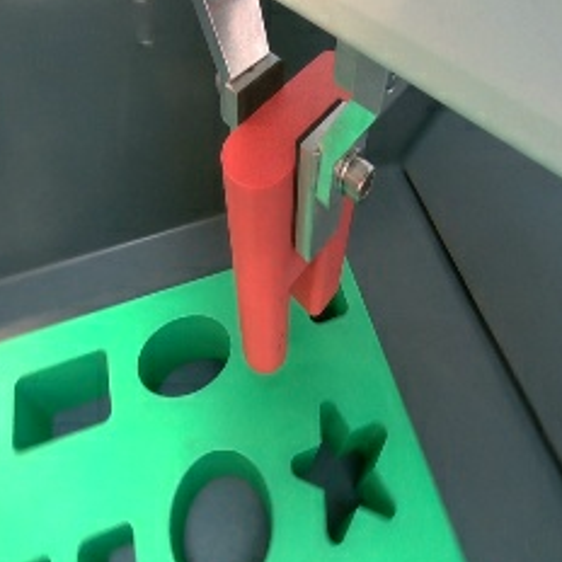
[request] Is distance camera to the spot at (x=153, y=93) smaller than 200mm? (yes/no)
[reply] No
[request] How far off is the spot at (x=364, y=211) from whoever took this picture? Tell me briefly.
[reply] The camera sees the spot at (x=364, y=211) at a depth of 35cm.
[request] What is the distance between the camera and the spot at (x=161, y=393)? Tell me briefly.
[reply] Along the camera's viewing axis, the spot at (x=161, y=393) is 27cm out.
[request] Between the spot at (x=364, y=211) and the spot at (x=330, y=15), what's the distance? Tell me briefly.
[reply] From the spot at (x=364, y=211) to the spot at (x=330, y=15) it is 28cm.
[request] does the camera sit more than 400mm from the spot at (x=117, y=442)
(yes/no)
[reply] No
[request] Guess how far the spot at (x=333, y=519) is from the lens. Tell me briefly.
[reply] The spot at (x=333, y=519) has a depth from the camera of 24cm.
